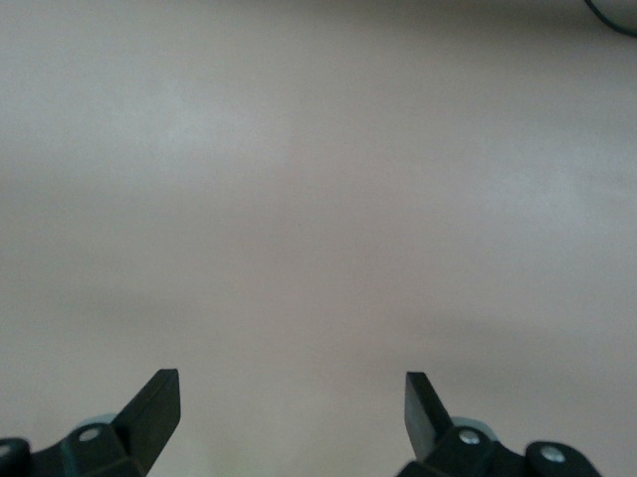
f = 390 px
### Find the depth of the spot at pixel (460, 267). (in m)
It's 0.606 m away.

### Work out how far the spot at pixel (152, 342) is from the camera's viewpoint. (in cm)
Estimated at 63.8 cm.

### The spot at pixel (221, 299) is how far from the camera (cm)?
That's 62.7 cm.

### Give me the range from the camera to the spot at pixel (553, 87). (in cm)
Maybe 57.5 cm.

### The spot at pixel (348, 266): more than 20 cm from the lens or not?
Yes

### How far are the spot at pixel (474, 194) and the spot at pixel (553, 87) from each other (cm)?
Best guess: 19.6 cm.

